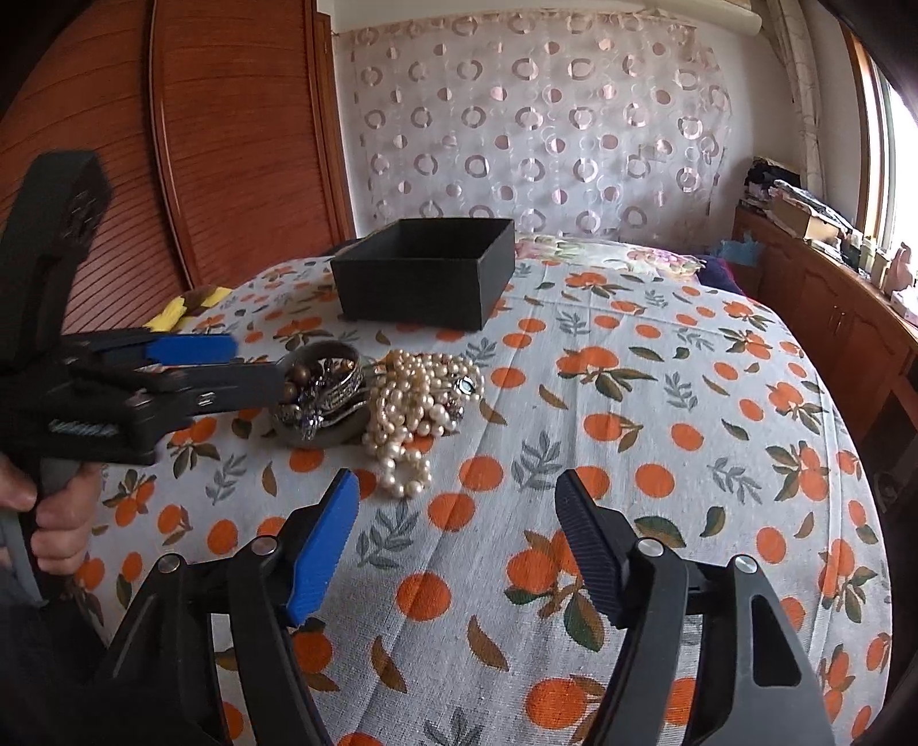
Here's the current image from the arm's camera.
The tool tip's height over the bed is 0.028 m.
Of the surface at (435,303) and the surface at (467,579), the surface at (435,303) is higher.
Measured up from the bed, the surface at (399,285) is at 0.036 m.
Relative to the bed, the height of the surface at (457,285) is 0.038 m.
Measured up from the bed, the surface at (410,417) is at 0.019 m.
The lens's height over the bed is 0.139 m.
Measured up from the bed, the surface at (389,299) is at 0.023 m.
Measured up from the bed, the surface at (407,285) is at 0.037 m.
